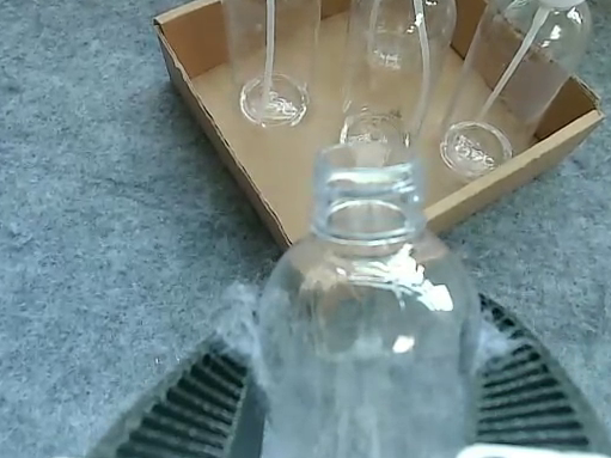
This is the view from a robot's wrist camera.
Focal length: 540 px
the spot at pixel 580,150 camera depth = 0.28 m
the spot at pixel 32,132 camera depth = 0.28 m
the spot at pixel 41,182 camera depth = 0.27 m
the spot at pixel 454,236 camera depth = 0.26 m
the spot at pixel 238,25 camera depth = 0.23 m
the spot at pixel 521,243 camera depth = 0.26 m
